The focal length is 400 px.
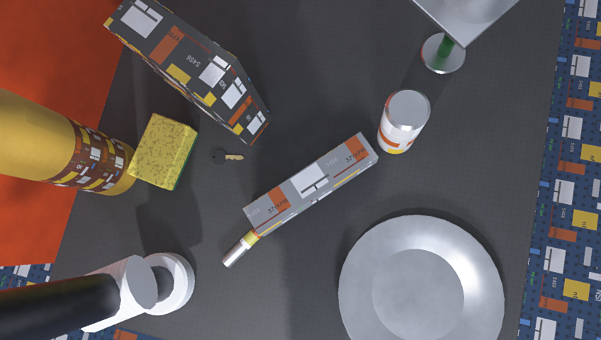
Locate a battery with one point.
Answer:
(240,248)

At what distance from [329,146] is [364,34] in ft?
0.63

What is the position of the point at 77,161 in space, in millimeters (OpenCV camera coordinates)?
(-276, -11, 500)

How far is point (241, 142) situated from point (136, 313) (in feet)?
0.94

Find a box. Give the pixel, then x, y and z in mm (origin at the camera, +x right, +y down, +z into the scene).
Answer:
(310, 184), at (14, 20, 566)

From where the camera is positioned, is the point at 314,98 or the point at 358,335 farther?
the point at 314,98

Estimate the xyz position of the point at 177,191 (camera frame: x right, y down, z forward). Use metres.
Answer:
(-0.191, 0.034, 0.628)

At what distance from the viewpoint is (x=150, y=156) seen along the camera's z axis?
60.1 centimetres

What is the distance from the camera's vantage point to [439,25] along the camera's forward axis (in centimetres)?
42.7

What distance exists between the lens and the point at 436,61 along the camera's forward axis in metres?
0.61

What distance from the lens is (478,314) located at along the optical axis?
539mm

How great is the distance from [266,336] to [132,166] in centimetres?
31.7

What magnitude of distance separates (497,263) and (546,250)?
1.04m

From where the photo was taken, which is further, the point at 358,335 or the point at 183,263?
the point at 183,263

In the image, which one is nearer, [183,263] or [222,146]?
[183,263]

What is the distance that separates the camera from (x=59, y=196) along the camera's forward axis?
95.4cm

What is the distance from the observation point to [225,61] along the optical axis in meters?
0.43

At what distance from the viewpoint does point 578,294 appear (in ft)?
4.48

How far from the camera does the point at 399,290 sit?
1.843 ft

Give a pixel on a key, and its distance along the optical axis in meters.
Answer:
(223, 156), 0.626 meters
